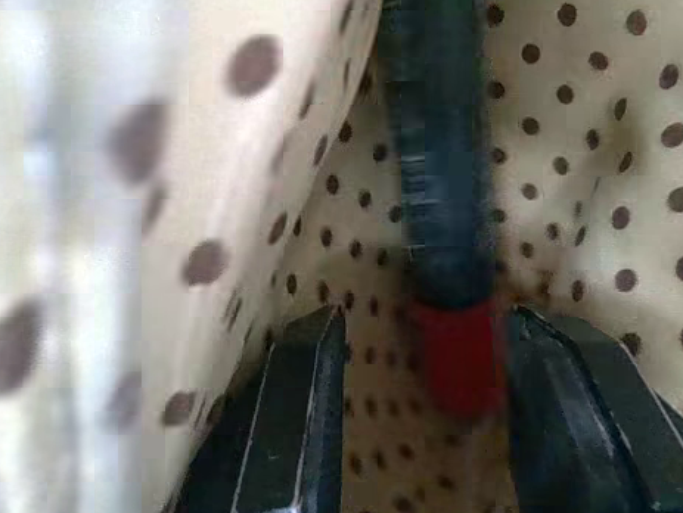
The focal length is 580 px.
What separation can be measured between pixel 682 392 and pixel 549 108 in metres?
0.05

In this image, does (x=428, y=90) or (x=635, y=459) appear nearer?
(x=635, y=459)

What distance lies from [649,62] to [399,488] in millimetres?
87

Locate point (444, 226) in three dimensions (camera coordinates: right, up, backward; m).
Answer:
(0.018, 0.005, -0.101)

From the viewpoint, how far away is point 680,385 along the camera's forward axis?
0.08 metres

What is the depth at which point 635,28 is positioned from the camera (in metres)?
0.09

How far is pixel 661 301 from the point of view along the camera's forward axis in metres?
0.09

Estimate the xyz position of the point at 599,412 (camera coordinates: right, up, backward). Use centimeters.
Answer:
(3.0, -1.8, -6.6)

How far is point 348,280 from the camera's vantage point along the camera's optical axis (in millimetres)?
117

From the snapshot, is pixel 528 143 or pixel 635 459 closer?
pixel 635 459

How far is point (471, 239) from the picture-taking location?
0.10 m

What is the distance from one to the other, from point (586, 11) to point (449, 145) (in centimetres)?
3.1

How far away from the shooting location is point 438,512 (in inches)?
4.15

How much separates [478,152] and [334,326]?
0.04 metres

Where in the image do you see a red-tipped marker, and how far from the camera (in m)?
[441,165], 0.098 m

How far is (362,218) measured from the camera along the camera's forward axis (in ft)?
0.38

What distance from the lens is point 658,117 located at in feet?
0.29
